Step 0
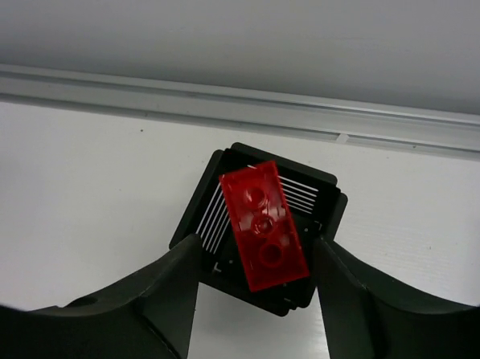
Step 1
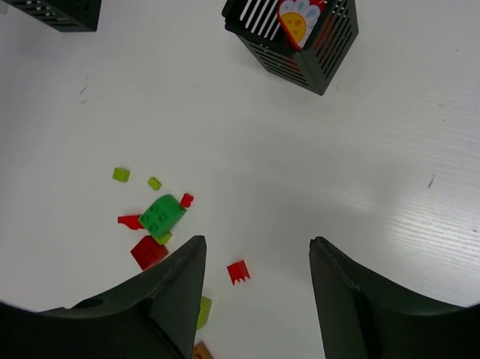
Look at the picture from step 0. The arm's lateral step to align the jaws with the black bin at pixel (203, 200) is 0.034 m to the left.
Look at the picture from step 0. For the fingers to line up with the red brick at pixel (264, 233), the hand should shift 0.003 m to the right.
